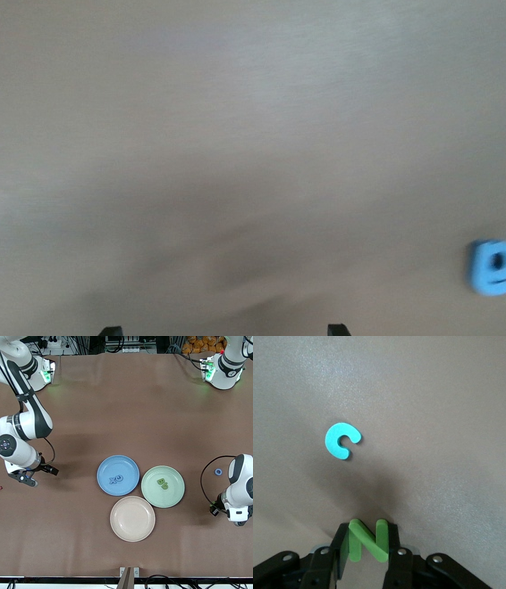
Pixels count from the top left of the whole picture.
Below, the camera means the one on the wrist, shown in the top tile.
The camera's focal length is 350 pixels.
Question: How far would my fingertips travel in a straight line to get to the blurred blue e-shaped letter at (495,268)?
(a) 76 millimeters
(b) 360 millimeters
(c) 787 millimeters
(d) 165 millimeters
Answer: (d)

